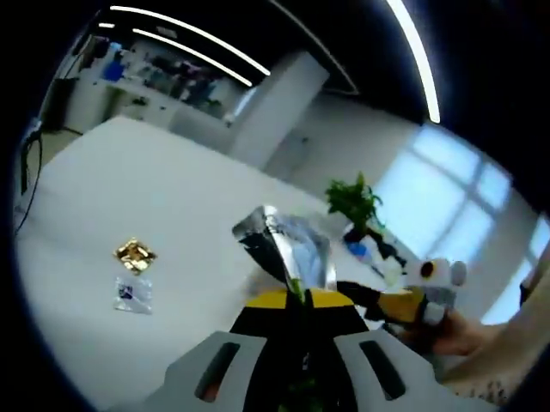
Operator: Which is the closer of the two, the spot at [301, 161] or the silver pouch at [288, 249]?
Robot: The silver pouch at [288, 249] is the nearer one.
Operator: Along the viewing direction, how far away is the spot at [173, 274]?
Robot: The depth is 24.9 centimeters.
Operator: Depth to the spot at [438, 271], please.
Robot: I'd say 17.2 centimeters.
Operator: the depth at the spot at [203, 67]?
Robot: 334.2 centimeters, roughly.
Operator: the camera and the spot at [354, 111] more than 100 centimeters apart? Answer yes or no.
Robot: Yes
